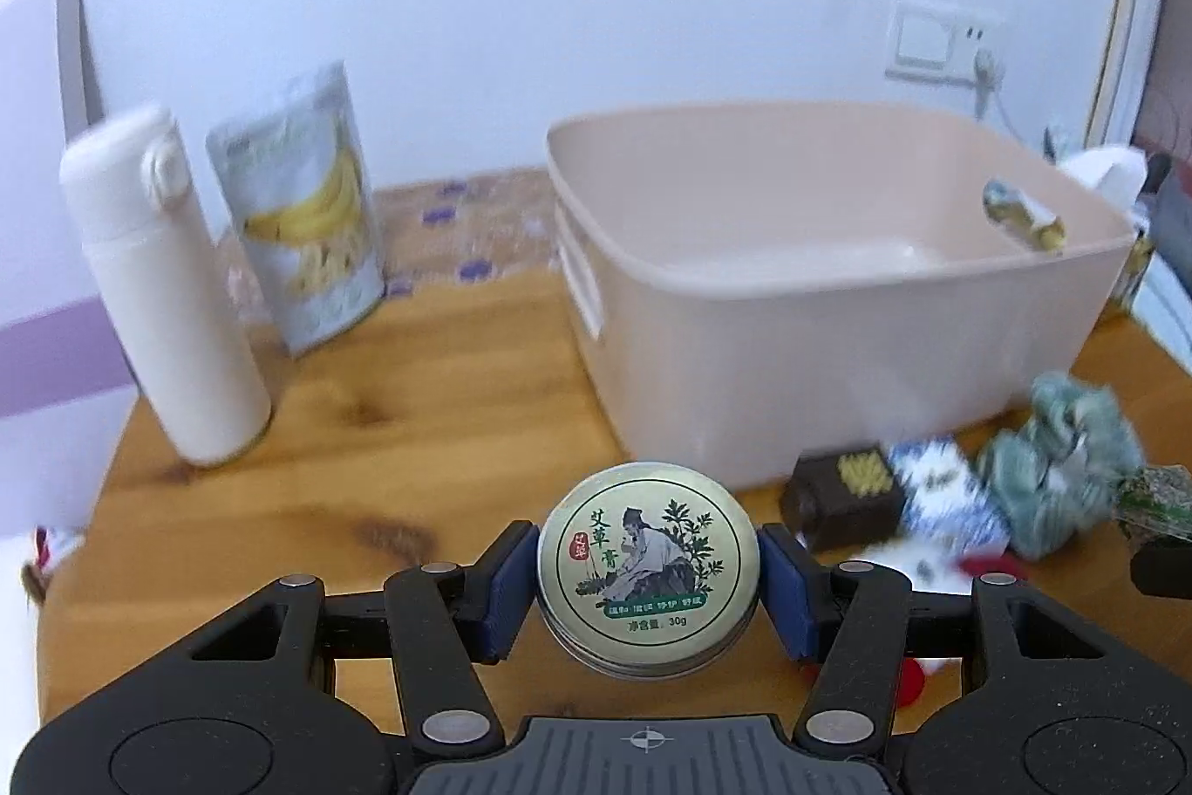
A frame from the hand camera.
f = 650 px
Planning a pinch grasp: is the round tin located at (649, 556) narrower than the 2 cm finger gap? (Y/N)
N.
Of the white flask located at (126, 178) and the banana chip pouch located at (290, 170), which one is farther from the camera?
The banana chip pouch.
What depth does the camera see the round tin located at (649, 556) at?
13.6 cm.
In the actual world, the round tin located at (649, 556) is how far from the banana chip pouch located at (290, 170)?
32.0 cm.
